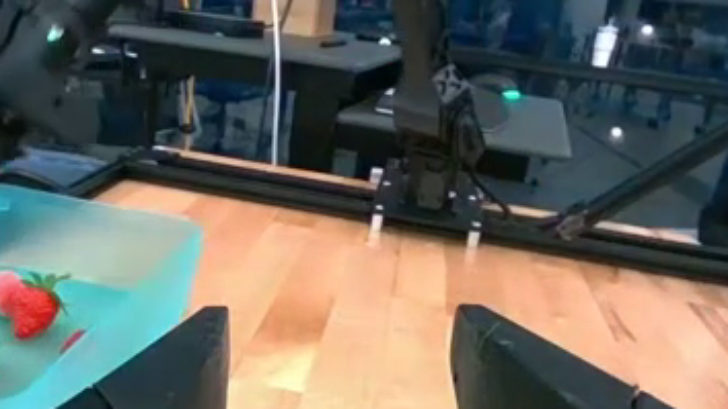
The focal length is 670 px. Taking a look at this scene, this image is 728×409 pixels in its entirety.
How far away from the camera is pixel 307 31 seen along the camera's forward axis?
4.367 ft

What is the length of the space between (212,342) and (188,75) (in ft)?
3.784

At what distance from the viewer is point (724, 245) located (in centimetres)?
85.9

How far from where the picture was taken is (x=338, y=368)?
0.466m

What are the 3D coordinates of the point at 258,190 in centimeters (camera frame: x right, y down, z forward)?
(-13.1, -1.7, 80.5)

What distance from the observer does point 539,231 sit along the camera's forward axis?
0.796 meters

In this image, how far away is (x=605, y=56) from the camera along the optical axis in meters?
3.518

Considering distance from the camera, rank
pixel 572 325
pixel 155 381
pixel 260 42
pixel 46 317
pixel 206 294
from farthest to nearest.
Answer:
pixel 260 42
pixel 572 325
pixel 206 294
pixel 46 317
pixel 155 381

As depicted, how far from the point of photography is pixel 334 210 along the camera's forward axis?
0.795 meters

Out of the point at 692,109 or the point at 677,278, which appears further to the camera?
the point at 692,109

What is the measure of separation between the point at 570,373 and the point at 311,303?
48.4 cm

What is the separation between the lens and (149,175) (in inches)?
31.81

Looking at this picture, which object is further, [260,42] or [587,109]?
[587,109]

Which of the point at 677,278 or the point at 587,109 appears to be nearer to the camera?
the point at 677,278

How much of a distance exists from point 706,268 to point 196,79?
83.4 centimetres

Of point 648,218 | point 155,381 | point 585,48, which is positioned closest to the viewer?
point 155,381

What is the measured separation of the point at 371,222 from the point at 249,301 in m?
0.266

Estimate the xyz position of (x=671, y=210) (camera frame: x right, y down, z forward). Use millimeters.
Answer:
(389, 9, 902)

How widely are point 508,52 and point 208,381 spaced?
3.640 m

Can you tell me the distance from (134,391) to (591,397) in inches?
1.99

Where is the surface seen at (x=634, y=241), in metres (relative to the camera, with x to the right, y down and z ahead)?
(0.314, 0.044, 0.825)

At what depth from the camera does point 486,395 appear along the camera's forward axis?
9.2cm

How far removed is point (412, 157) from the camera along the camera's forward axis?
763mm
